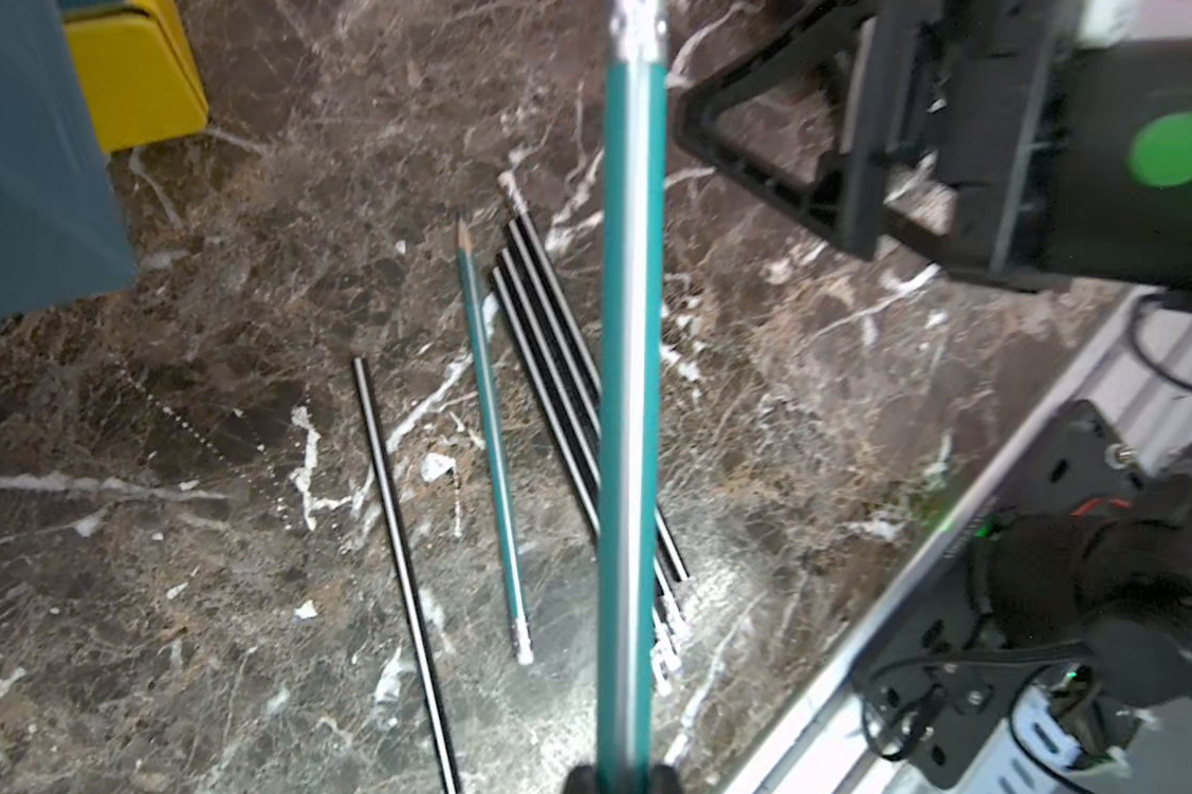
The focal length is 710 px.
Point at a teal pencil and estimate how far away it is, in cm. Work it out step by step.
Location: (466, 263)
Edges: (460, 219), (525, 663)
Apparent size = √((525 − 460)² + (663 − 219)²) = 449 px
True size ≈ 18.0 cm
Depth = focal length × true size / apparent size = 710 × 18.0 / 449 = 28.5 cm
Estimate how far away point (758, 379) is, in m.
0.345
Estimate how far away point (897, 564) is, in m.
0.353
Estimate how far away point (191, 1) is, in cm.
29.8
